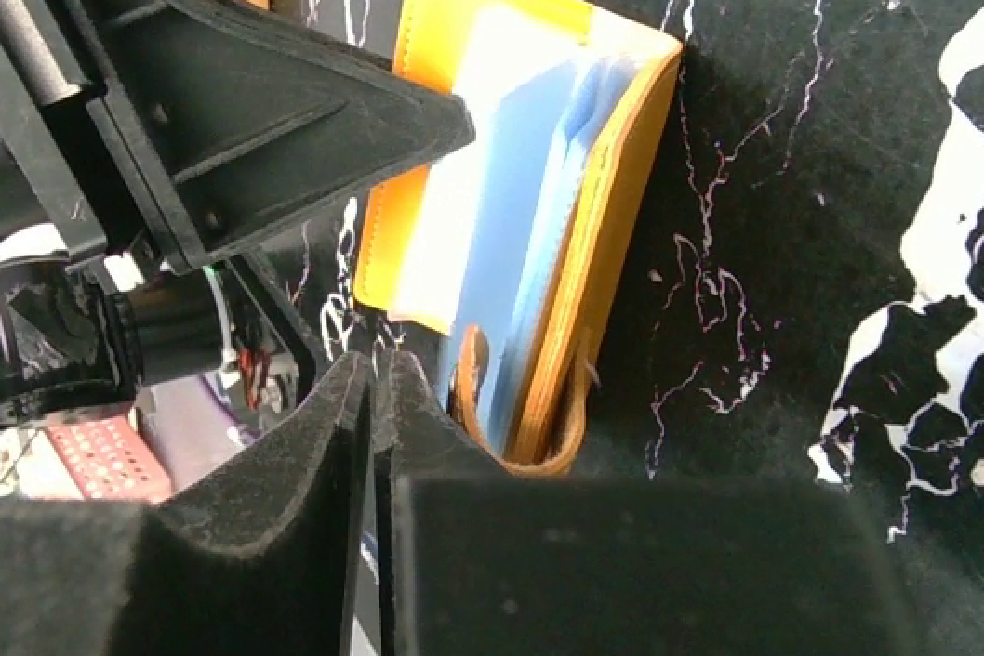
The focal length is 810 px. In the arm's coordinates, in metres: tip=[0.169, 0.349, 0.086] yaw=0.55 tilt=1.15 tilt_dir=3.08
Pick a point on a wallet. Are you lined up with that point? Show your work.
Wallet: pixel (534, 344)
Where the gripper would land, going straight down: (653, 303)
Error right in the picture ≈ 0.020 m (measured in the arm's xy plane; from this camera angle, the point appears left of the landing spot)
Error up in the picture ≈ 0.008 m (measured in the arm's xy plane; from this camera angle, the point appears below the landing spot)
Picture right, in the arm's axes = (cos(yaw), sin(yaw)) = (cos(0.55), sin(0.55)) = (0.853, 0.523)
Picture up, in the arm's axes = (-sin(yaw), cos(yaw)) = (-0.523, 0.853)
Move = error right · picture right + error up · picture up = 0.020 · (0.853, 0.523) + 0.008 · (-0.523, 0.853) = (0.013, 0.017) m
Goal = tip + move = (0.169, 0.349) + (0.013, 0.017) = (0.182, 0.366) m
Distance to move = √(0.013² + 0.017²) = 0.021 m
Lined up (within 0.02 m)? 0.021 ≥ 0.02, so no
